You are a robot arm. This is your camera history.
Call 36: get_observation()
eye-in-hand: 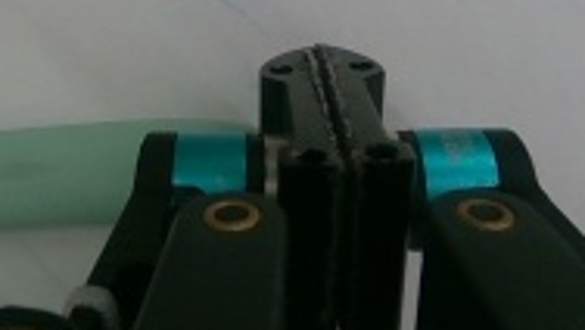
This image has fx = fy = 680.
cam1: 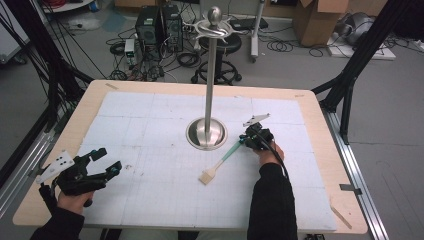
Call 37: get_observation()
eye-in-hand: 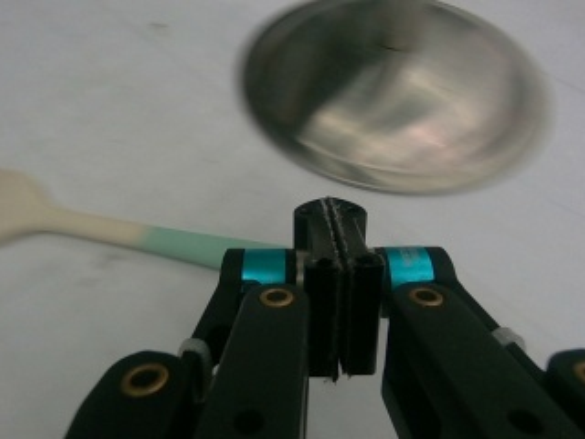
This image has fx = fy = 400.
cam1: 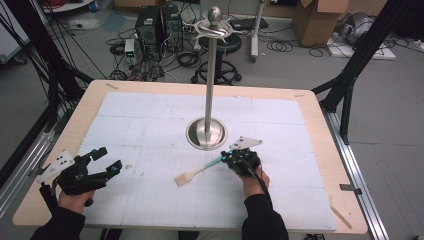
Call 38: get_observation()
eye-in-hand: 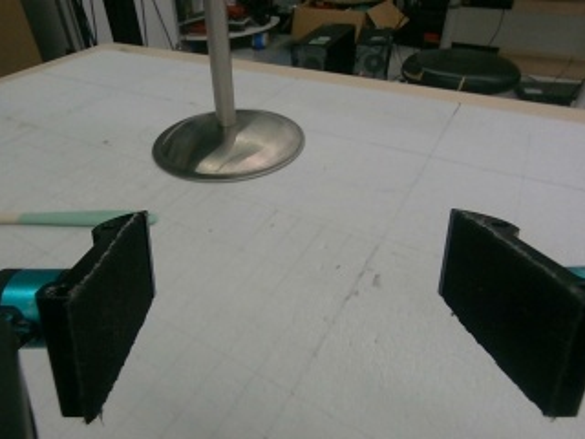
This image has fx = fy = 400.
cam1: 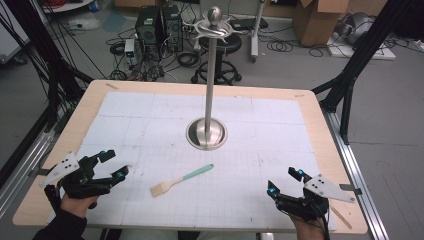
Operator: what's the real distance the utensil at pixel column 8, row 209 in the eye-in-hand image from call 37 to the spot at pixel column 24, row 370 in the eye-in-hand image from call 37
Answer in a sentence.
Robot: The distance separating the utensil at pixel column 8, row 209 in the eye-in-hand image from call 37 and the spot at pixel column 24, row 370 in the eye-in-hand image from call 37 is roughly 2.6 in.
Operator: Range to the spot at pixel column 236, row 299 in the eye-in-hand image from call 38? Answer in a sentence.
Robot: The camera sees the spot at pixel column 236, row 299 in the eye-in-hand image from call 38 at a depth of 9.2 in.
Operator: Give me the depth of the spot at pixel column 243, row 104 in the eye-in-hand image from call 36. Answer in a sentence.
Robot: The spot at pixel column 243, row 104 in the eye-in-hand image from call 36 appears at a camera distance of 4.5 in.
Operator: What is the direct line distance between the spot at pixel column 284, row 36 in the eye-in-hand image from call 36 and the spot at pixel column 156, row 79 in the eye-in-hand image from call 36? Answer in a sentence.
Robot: Going straight from the spot at pixel column 284, row 36 in the eye-in-hand image from call 36 to the spot at pixel column 156, row 79 in the eye-in-hand image from call 36 covers 0.9 in.
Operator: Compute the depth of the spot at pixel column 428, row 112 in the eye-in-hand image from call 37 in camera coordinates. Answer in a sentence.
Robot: From where the picture was taken, the spot at pixel column 428, row 112 in the eye-in-hand image from call 37 is about 6.8 in away.
